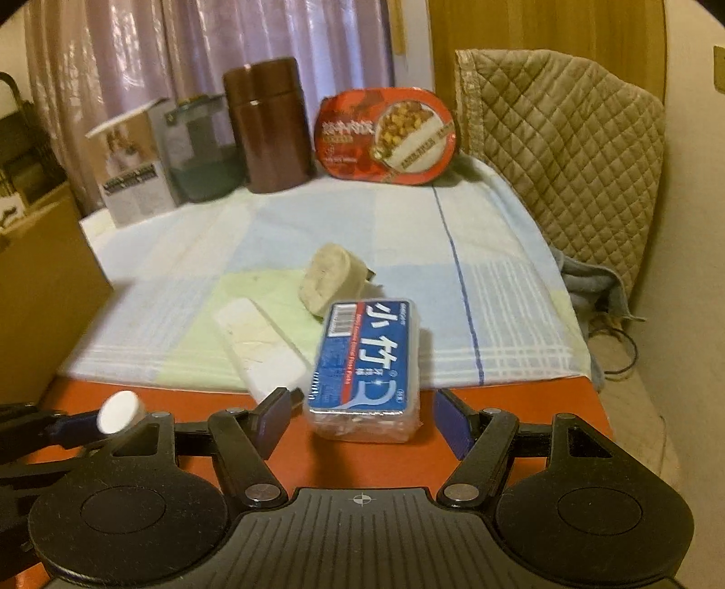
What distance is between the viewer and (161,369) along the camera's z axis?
22.3 centimetres

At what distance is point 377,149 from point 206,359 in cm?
33.1

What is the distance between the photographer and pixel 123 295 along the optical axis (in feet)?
1.011

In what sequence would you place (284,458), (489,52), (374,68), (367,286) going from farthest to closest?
(374,68)
(489,52)
(367,286)
(284,458)

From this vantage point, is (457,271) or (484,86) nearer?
(457,271)

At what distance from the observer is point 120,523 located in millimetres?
40

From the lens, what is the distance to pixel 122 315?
11.06 inches

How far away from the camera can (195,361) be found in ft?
0.741

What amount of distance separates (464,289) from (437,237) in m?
0.078

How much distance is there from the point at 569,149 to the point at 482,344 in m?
0.433

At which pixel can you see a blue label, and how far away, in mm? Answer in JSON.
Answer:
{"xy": [367, 367], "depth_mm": 170}

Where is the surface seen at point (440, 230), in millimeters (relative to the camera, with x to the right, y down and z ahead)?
(77, -81, 319)

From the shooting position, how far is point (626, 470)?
0.052 m

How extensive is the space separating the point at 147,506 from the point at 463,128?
20.71 inches

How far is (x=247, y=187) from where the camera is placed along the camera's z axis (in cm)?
47.1

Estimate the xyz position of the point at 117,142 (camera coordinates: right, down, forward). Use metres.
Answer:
(-0.372, -0.261, 0.368)

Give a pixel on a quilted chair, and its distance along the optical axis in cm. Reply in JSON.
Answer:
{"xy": [562, 154], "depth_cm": 42.3}

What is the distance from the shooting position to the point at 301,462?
0.545 feet
